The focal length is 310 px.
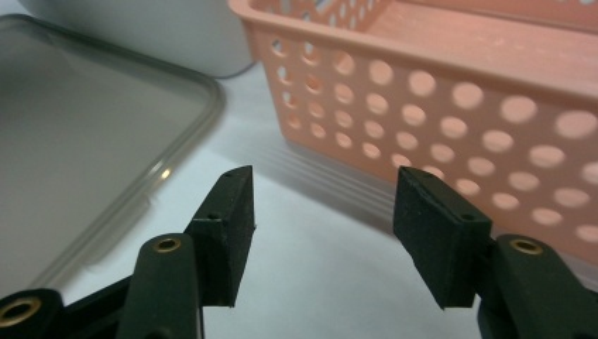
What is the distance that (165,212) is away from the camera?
16.7 cm

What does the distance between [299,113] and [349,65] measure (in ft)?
0.14

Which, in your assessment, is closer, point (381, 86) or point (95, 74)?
point (381, 86)

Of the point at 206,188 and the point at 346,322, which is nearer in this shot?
the point at 346,322

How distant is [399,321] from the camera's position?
0.407 ft

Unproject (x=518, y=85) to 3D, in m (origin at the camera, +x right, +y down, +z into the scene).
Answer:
(0.063, -0.024, 0.088)

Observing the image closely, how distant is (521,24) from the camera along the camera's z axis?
234 millimetres

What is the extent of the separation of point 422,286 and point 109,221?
16.0 cm

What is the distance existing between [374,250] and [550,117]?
0.09 metres

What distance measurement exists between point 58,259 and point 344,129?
15.8 cm

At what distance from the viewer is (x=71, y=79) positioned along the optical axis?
0.822 feet

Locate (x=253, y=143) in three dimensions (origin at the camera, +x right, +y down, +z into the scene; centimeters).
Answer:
(-2.8, -1.6, 19.1)

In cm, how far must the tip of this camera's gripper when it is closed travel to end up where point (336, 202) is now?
5.0

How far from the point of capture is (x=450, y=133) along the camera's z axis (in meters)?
0.12

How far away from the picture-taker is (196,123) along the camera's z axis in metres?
0.20

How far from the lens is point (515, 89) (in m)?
0.09

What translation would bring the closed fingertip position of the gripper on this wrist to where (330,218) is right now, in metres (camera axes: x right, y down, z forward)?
(0.008, 0.018, 0.043)

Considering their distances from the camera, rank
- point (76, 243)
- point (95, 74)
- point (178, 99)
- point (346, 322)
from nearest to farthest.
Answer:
1. point (346, 322)
2. point (76, 243)
3. point (178, 99)
4. point (95, 74)

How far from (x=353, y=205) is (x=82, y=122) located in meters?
0.20

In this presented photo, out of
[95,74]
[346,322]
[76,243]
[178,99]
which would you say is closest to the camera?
[346,322]

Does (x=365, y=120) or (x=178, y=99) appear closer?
(x=365, y=120)

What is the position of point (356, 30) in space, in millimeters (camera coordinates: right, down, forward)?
(44, -104, 229)

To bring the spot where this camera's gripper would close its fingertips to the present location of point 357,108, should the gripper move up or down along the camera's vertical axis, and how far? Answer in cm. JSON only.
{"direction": "up", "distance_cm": 3.3}

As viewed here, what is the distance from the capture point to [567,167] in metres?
0.10

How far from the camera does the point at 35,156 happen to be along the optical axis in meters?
0.20

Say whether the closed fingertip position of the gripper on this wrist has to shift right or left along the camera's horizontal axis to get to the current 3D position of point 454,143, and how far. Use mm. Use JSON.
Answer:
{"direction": "right", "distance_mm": 52}

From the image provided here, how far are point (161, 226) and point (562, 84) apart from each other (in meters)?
0.17
